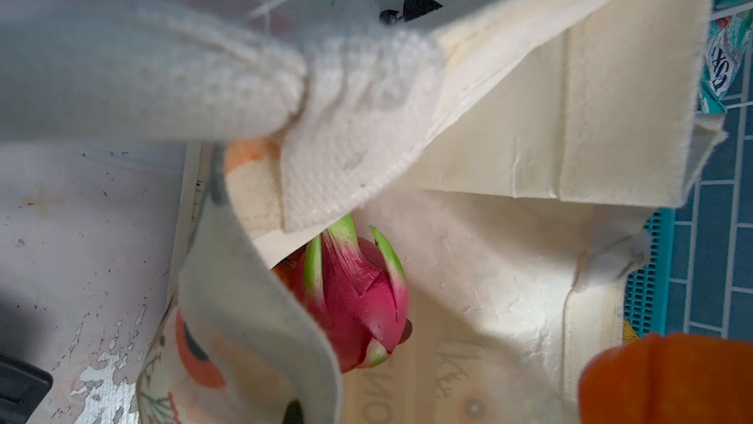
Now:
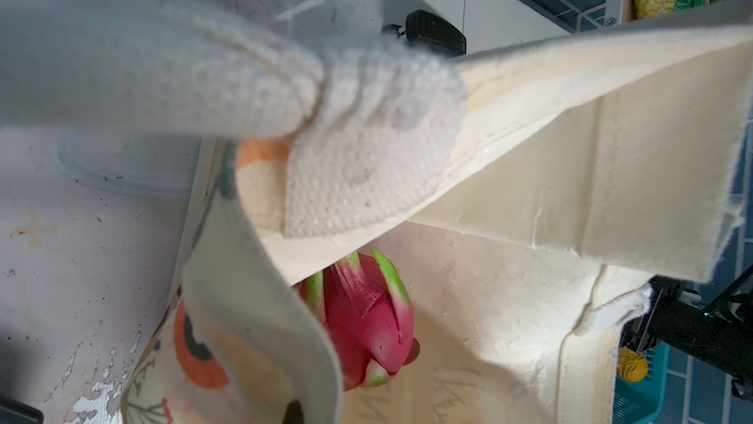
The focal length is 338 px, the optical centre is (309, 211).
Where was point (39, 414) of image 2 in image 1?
[49, 377]
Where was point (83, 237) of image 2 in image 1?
[90, 210]
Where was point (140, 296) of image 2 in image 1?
[145, 269]
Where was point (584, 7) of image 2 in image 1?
out of view
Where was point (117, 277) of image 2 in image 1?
[123, 250]
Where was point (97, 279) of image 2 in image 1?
[104, 251]
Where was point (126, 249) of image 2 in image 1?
[131, 223]
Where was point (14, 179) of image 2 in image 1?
[23, 151]
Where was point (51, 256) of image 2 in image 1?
[59, 227]
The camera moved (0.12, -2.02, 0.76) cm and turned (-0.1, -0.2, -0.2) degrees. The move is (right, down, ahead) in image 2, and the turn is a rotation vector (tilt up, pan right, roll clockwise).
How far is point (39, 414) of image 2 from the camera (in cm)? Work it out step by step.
Same point in image 1: (49, 377)
Lens distortion: small, but non-square pixels can throw off triangulation
Depth: about 21.4 cm
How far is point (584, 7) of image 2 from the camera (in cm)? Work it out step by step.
Same point in image 1: out of view, so can't triangulate
Depth: about 53.4 cm
